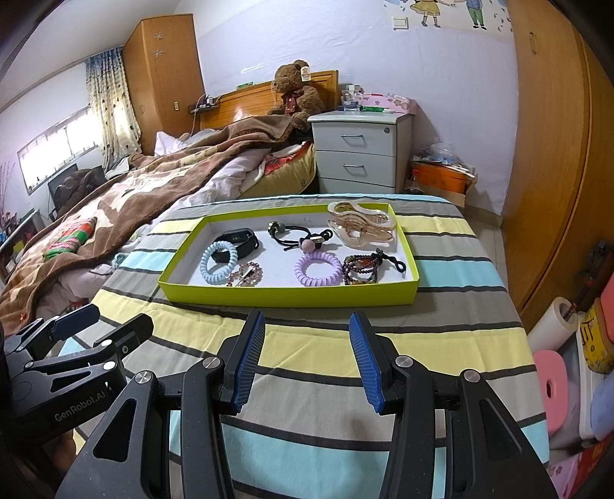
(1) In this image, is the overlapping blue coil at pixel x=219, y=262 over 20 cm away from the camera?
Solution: yes
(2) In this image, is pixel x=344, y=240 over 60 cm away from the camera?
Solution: no
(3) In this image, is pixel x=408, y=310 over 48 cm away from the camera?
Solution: no
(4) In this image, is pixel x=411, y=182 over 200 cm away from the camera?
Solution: no
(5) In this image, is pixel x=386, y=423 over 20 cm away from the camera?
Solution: no
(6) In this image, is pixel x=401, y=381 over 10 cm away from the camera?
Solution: no
